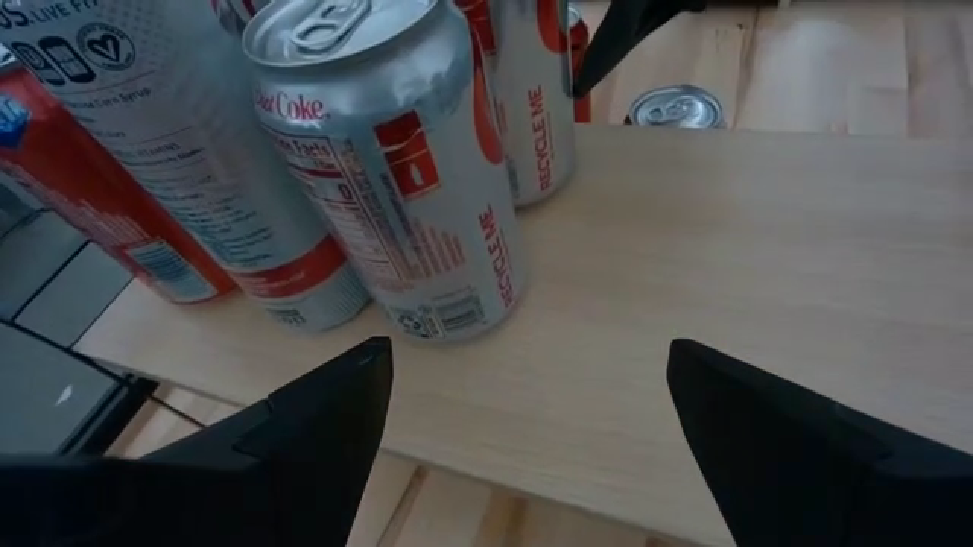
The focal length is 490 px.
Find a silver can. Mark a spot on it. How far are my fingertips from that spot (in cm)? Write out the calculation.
Where the fingertips would meet: at (535, 364), depth ≈ 11.0 cm
Silver can: at (388, 169), depth ≈ 12.6 cm
Forward = object depth - fingertip depth = 12.6 - 11.0 = 1.6 cm
Right of the fingertips ≈ -3.6 cm
Down from the fingertips ≈ -4.7 cm
Straight-line distance = √(forward² + right² + down²) = √(1.6² + (-3.6)² + (-4.7)²) = 6.1 cm
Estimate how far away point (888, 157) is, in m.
0.220
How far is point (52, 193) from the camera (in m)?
0.175
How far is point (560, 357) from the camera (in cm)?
19.3
